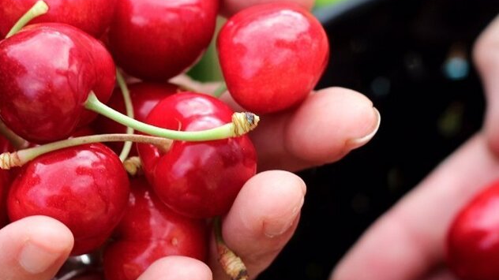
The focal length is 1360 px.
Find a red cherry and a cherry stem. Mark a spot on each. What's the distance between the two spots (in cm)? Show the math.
Red cherry: pixel (48, 80), depth ≈ 25.8 cm
Cherry stem: pixel (208, 134), depth ≈ 25.6 cm
Difference across the image ≈ 3.2 cm
Depth difference = 25.8 - 25.6 = 0.2 cm
Distance = √(difference across the image² + depth difference²) = √(3.2² + 0.2²) = 3.2 cm
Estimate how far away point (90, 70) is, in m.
0.264
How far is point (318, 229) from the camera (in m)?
0.372
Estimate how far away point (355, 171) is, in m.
0.379
